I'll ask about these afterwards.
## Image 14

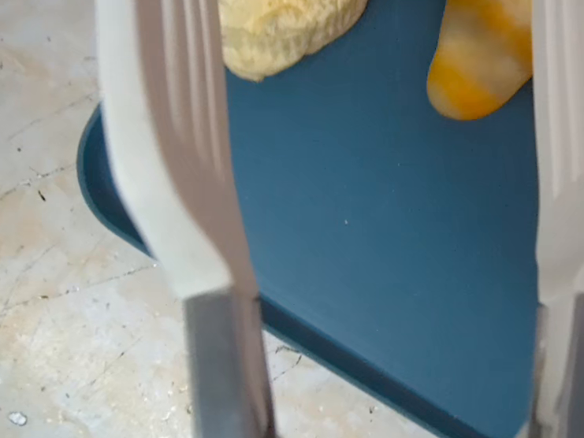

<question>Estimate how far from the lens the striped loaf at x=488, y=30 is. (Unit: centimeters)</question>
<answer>22.0 centimeters</answer>
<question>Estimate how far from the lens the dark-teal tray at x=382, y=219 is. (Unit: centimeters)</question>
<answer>26.0 centimeters</answer>
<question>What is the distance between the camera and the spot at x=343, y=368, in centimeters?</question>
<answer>26.3 centimeters</answer>
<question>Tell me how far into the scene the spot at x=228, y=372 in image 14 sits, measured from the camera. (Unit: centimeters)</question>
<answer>6.9 centimeters</answer>
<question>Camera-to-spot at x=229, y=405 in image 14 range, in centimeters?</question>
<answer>6.9 centimeters</answer>
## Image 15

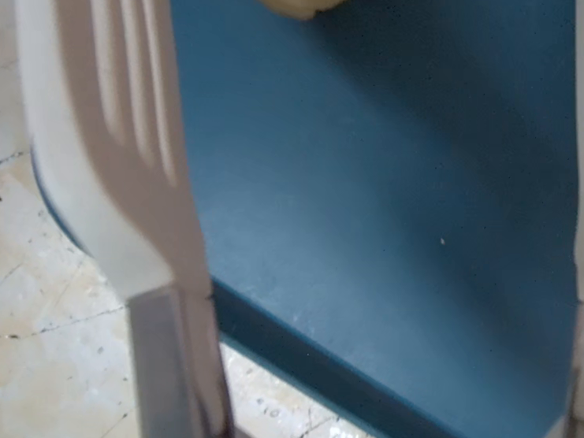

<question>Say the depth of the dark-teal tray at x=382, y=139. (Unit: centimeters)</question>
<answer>16.2 centimeters</answer>
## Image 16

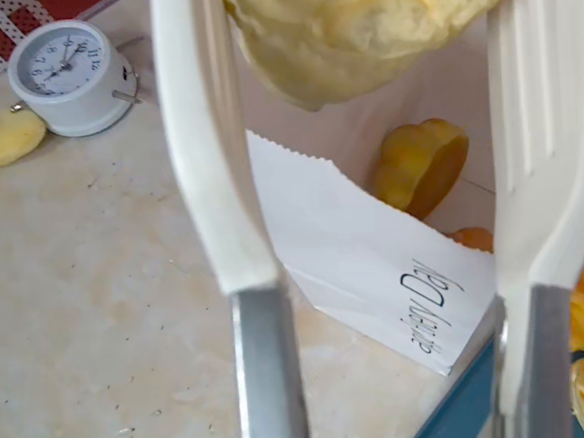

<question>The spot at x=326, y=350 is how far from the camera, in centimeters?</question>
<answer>40.2 centimeters</answer>
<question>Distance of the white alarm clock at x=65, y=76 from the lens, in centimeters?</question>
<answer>49.5 centimeters</answer>
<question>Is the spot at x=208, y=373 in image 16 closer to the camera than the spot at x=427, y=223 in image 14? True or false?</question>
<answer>False</answer>
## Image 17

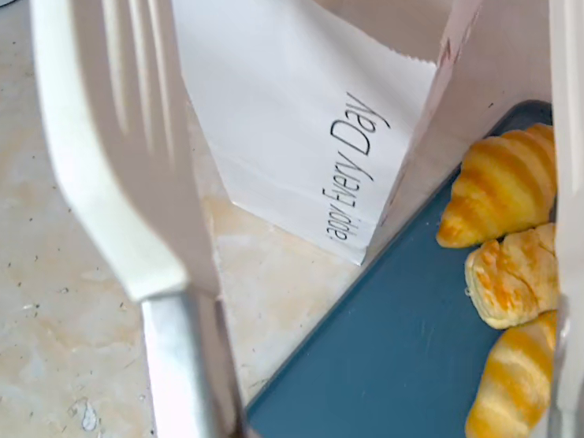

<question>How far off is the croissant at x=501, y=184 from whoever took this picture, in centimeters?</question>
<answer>37.5 centimeters</answer>
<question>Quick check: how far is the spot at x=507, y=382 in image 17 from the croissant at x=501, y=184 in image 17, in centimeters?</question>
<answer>13.3 centimeters</answer>
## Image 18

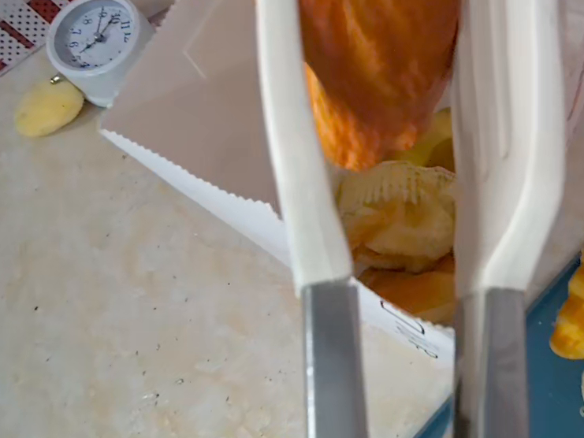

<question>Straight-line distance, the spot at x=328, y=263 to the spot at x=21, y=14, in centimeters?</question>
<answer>63.1 centimeters</answer>
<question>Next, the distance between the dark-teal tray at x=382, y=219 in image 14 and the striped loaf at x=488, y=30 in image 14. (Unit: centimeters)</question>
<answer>9.8 centimeters</answer>
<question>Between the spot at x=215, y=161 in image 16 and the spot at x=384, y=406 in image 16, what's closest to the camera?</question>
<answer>The spot at x=215, y=161 in image 16</answer>
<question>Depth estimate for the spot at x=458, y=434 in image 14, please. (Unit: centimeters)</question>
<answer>25.8 centimeters</answer>
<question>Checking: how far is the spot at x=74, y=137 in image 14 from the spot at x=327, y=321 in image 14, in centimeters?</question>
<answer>14.5 centimeters</answer>
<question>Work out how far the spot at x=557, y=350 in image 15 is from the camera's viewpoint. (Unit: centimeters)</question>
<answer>16.2 centimeters</answer>
